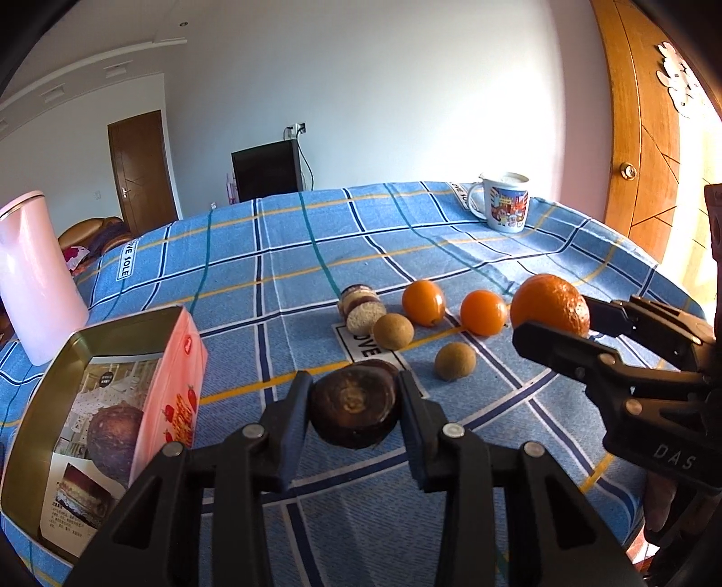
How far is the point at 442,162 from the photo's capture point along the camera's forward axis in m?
1.08

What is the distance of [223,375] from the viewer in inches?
7.18

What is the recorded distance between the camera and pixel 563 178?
0.77m

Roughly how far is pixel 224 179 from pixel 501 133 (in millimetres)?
2450

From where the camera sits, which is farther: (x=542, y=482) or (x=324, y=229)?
(x=324, y=229)

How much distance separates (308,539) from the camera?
0.299ft

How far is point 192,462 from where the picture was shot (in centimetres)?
6.3

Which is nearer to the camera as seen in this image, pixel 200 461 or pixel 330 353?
pixel 200 461

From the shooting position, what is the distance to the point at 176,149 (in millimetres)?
2771

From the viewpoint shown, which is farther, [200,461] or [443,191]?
[443,191]

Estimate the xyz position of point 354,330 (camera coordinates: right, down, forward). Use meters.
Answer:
(0.001, 0.016, 0.208)

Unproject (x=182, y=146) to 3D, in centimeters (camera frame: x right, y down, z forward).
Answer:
(-225.0, -214.2, 264.1)

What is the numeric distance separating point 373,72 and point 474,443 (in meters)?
1.54

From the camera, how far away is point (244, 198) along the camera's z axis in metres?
1.90

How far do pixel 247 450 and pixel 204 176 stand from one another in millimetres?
3349

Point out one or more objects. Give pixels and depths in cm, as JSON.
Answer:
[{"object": "dark brown fruit", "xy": [354, 406], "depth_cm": 9.8}, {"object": "pink tin", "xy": [176, 375], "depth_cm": 14.0}, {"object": "small oranges", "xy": [423, 301], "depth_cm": 20.9}, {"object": "table", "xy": [497, 253], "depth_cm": 33.2}]

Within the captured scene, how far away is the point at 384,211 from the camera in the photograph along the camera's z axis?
429 millimetres

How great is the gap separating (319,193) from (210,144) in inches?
106.10
